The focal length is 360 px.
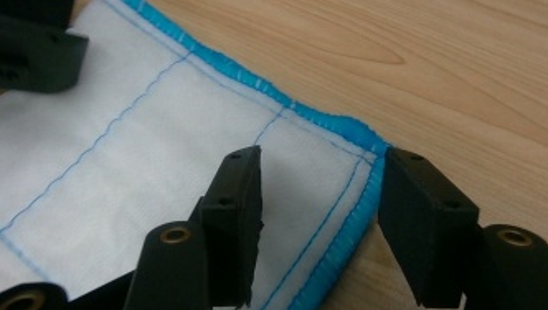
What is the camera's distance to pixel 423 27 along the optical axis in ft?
0.504

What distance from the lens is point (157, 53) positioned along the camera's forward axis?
15.0cm

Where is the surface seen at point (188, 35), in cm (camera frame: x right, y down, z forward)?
(-3.7, -5.2, 15.7)

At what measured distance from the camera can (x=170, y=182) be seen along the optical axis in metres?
0.110

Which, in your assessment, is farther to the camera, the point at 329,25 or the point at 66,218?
the point at 329,25

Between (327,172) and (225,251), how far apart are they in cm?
4.7

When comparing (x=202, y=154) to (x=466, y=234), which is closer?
(x=466, y=234)

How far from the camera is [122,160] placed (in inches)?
4.58

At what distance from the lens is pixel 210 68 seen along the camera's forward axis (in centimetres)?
14.1

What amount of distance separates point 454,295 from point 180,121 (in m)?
0.097

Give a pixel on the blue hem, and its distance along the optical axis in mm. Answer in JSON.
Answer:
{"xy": [354, 218], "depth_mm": 97}

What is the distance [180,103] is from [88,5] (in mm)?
84

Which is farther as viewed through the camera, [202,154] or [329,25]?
[329,25]

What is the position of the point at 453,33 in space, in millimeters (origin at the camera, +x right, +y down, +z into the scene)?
(77, -52, 151)

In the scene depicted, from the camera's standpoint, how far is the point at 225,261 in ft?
0.233

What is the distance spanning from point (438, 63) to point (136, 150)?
120 millimetres

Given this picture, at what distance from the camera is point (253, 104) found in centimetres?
12.8

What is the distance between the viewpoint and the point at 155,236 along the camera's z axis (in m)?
0.069
